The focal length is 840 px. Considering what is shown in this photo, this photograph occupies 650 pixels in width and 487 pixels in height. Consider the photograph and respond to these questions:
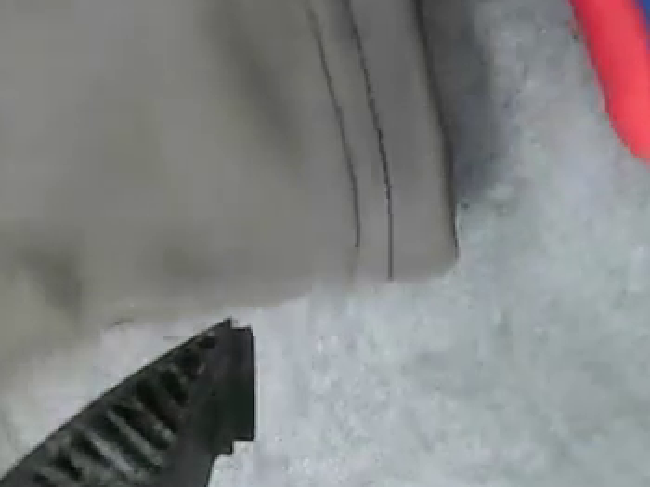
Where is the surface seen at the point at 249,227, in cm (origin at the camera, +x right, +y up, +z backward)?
(-1.5, 0.3, -16.2)

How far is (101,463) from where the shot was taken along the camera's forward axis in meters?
0.10

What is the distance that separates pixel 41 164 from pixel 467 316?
9.0 cm

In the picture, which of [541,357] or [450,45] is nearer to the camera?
[450,45]

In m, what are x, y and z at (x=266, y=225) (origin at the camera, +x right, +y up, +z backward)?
(-0.011, 0.003, -0.161)

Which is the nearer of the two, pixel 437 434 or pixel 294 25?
pixel 294 25

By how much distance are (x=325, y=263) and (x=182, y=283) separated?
0.098ft

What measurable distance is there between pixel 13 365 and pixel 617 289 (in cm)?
13.0

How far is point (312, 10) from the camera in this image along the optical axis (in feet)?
0.48

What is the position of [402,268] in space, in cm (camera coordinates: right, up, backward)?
(1.5, -0.5, -16.2)

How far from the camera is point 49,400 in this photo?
0.622 ft

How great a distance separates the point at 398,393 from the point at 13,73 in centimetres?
10.2

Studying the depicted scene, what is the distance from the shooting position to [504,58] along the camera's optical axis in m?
0.15

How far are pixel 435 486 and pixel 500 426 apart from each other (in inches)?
0.82

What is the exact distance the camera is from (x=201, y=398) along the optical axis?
0.11m

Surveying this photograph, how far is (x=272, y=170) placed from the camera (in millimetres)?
157

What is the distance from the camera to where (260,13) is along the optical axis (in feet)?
0.49

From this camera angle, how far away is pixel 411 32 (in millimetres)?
148

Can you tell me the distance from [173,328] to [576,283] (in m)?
0.08

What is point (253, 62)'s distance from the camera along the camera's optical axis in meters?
0.15
